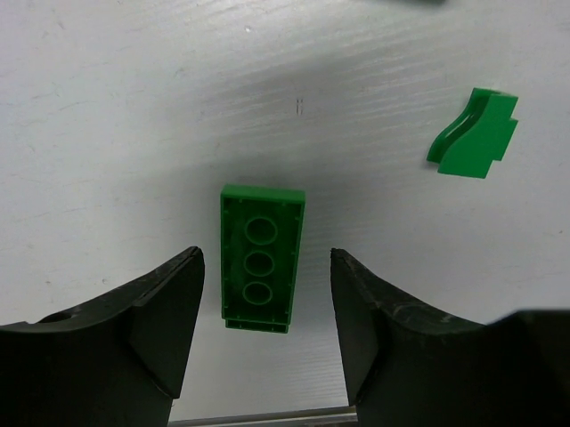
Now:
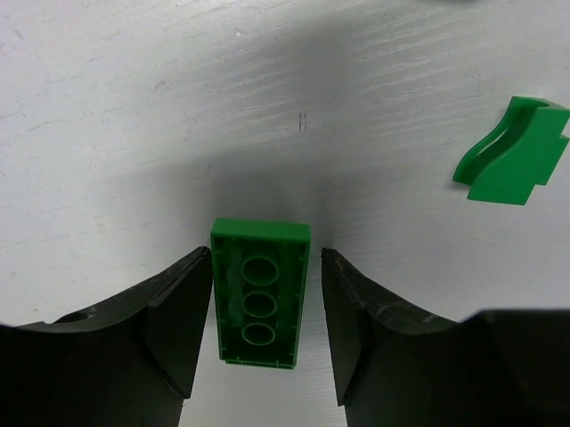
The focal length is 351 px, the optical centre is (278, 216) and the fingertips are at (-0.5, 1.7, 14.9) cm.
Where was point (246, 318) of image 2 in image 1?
[247, 277]
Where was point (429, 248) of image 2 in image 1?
[407, 221]
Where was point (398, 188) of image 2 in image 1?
[380, 165]
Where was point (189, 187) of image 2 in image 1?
[199, 164]
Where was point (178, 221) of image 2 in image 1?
[187, 196]
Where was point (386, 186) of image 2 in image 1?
[370, 164]
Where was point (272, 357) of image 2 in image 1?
[268, 315]
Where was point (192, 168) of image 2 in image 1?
[203, 146]
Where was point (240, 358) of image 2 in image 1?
[240, 316]
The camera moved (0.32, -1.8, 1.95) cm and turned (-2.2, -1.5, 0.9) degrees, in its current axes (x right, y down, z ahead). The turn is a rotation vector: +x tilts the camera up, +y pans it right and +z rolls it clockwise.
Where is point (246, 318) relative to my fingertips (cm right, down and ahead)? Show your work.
Same point in image 1: (247, 277)
Lens distortion: small
Corrected for the turn = (247, 277) rotated by (2.2, 1.5, -0.9) degrees = (257, 263)
Disparity in y = 263 - 318 = -55 px
Pixels from centre = 263 - 216 = 47 px
Depth = (focal length · move down - pixels from centre · move ahead) / disparity = (351 · (-1.8) - 47 · 1.95) / (-55) = (-631.8 - 91.65) / (-55) = -723.45 / (-55) = 13.2 cm
Right of the camera = (x - centre x) · depth / focal length = (246 - 278) · 13.2 / 351 = -1.2 cm
Down from the camera = (y - centre y) · depth / focal length = (318 - 216) · 13.2 / 351 = 3.8 cm
Offset = (right, down, depth) - fingertips = (-1.2, 3.8, 13.2) - (-0.5, 1.7, 14.9) = (-0.7, 2.1, -1.7) cm
Is that point where the fingertips would close? maybe
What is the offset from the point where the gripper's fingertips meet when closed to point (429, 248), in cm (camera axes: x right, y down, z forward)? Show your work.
Same point in image 1: (407, 221)
Lens distortion: small
Corrected for the turn = (407, 221) rotated by (2.2, 1.5, -0.9) degrees = (418, 205)
Disparity in y = 205 - 248 = -43 px
Pixels from centre = 205 - 216 = -11 px
Depth = (focal length · move down - pixels from centre · move ahead) / disparity = (351 · (-1.8) - (-11) · 1.95) / (-43) = (-631.8 - (-21.45)) / (-43) = -610.35 / (-43) = 14.2 cm
Right of the camera = (x - centre x) · depth / focal length = (429 - 278) · 14.2 / 351 = 6.1 cm
Down from the camera = (y - centre y) · depth / focal length = (248 - 216) · 14.2 / 351 = 1.3 cm
Offset = (right, down, depth) - fingertips = (6.1, 1.3, 14.2) - (-0.5, 1.7, 14.9) = (6.6, -0.4, -0.7) cm
Is that point where the fingertips would close? no
